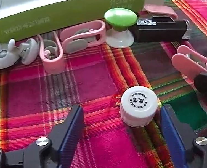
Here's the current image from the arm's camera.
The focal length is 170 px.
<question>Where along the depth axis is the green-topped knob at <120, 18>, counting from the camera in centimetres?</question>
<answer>~15.5 cm</answer>
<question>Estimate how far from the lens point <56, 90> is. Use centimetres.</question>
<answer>~14.3 cm</answer>
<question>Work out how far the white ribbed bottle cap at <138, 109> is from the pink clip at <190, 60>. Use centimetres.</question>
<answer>~6.5 cm</answer>
